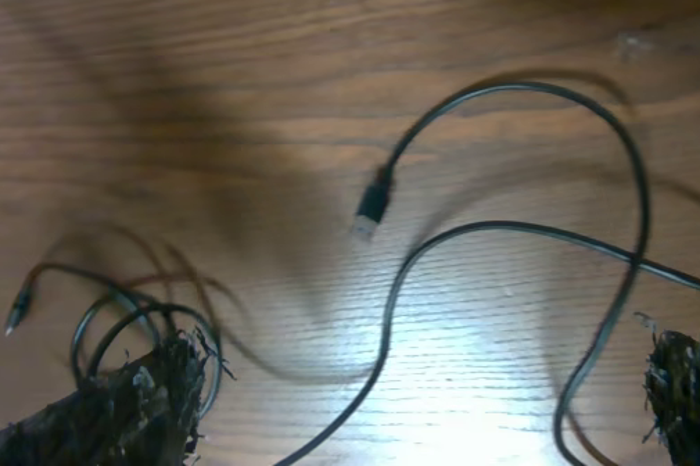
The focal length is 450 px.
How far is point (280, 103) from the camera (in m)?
0.257
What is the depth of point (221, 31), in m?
0.256
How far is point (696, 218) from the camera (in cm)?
23.6
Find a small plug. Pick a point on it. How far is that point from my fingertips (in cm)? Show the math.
Where the fingertips would meet: at (413, 379), depth ≈ 9.5 cm
Small plug: at (377, 194), depth ≈ 24.6 cm
Ahead = object depth - fingertip depth = 24.6 - 9.5 = 15.1 cm
Right of the fingertips ≈ -2.0 cm
Down from the fingertips ≈ -4.5 cm
Straight-line distance = sqrt(ahead^2 + right^2 + down^2) = sqrt(15.1^2 + (-2.0)^2 + (-4.5)^2) = 15.9 cm
